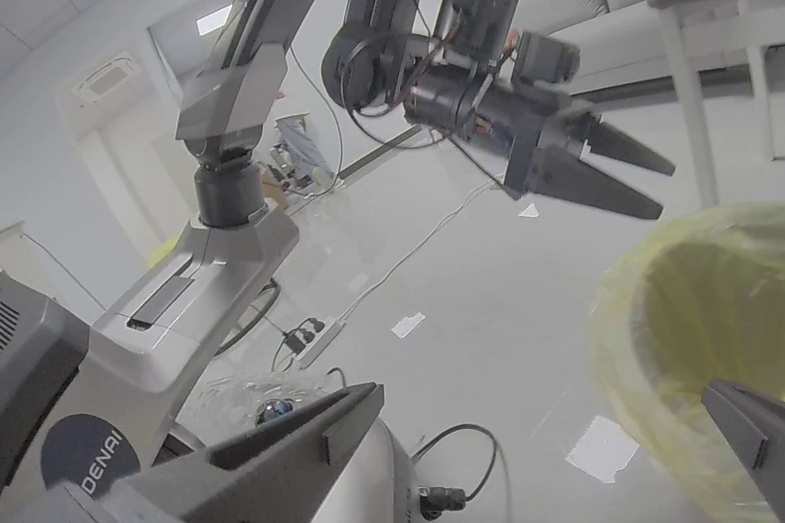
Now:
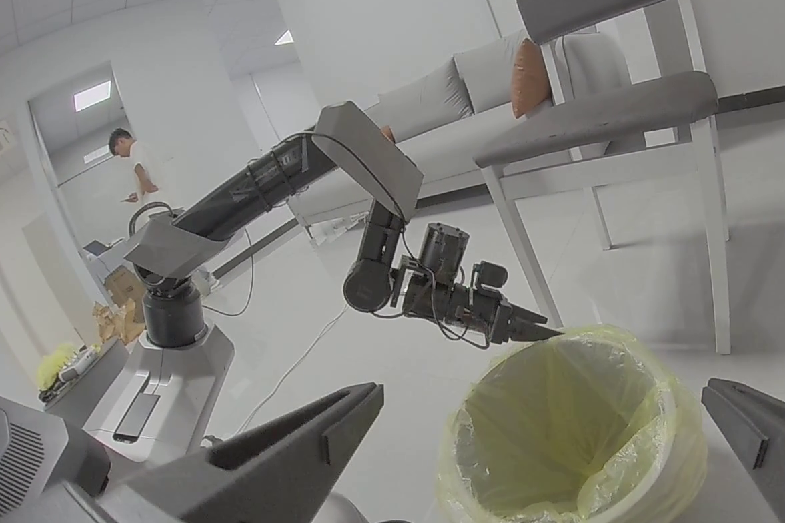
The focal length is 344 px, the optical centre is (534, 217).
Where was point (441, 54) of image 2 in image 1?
out of view
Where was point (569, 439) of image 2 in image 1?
[757, 370]
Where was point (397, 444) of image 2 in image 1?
[510, 345]
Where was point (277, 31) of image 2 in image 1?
out of view
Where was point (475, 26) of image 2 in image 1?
out of view
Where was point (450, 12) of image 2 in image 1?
out of view
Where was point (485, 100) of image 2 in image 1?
out of view
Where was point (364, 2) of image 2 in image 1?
out of view
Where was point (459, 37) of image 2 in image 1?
out of view
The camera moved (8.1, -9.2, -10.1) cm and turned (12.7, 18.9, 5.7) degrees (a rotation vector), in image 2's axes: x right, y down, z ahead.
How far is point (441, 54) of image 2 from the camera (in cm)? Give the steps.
In image 1: out of view, so can't triangulate
Depth by eye ≈ 227.8 cm
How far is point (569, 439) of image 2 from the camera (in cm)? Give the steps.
In image 1: (757, 370)
Lens distortion: too large to triangulate
Depth by eye ≈ 37.3 cm
